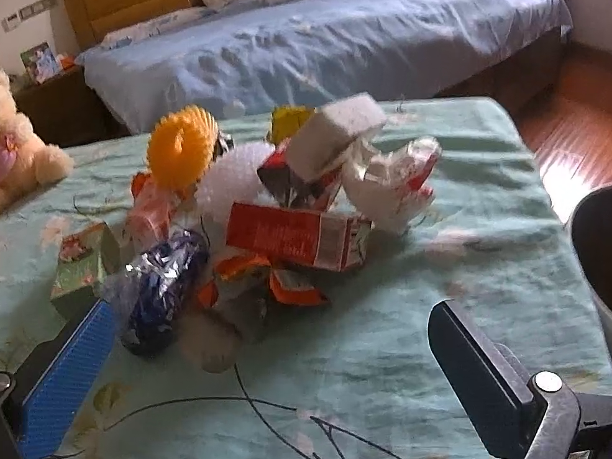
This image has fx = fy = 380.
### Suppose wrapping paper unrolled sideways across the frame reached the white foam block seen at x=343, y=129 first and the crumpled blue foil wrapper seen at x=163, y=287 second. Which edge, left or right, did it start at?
Right

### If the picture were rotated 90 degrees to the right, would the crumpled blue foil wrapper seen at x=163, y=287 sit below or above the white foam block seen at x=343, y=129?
Above

